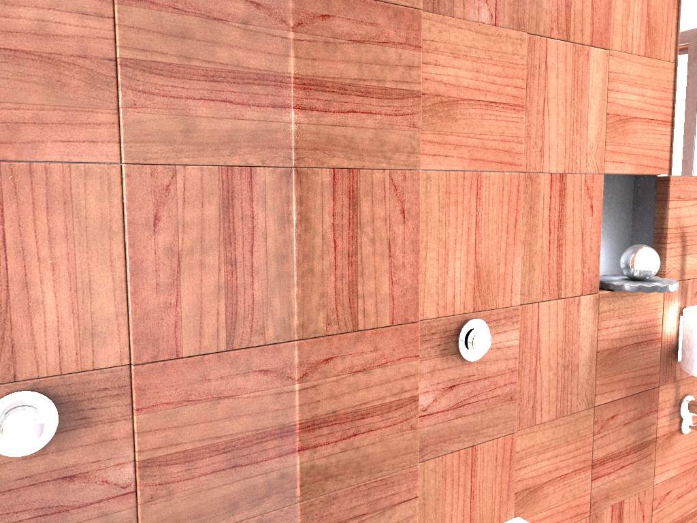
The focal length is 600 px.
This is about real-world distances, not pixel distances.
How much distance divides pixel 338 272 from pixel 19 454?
0.54 meters

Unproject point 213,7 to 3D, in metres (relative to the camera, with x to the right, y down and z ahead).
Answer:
(-0.22, -0.41, 0.98)

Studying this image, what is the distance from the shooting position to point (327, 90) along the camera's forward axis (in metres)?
0.97

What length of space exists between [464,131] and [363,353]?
0.38 m

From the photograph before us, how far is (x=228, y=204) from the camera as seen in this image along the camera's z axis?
1023 mm

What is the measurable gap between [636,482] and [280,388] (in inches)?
26.7

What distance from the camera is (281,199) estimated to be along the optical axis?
108 cm

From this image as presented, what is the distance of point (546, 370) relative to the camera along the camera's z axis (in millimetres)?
639

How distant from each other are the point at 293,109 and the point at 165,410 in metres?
0.56

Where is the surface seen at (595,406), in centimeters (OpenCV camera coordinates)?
(24, 14, 59)

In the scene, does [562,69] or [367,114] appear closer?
[562,69]

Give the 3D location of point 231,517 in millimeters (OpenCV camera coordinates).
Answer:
(-210, 459, 1080)

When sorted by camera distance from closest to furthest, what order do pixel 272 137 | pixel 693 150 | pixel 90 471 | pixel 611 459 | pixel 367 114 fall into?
pixel 693 150 → pixel 611 459 → pixel 367 114 → pixel 90 471 → pixel 272 137

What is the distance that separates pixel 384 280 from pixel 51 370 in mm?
516

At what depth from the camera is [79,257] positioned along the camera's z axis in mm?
911

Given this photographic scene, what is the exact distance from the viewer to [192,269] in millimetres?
1000

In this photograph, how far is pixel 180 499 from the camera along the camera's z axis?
1026mm

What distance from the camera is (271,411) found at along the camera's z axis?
3.62 feet

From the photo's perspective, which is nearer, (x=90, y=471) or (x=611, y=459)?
(x=611, y=459)

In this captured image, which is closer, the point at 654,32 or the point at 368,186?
the point at 654,32

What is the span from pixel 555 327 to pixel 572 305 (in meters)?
0.03

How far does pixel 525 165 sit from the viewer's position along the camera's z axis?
2.12ft

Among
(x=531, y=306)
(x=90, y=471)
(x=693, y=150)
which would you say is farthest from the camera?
(x=90, y=471)
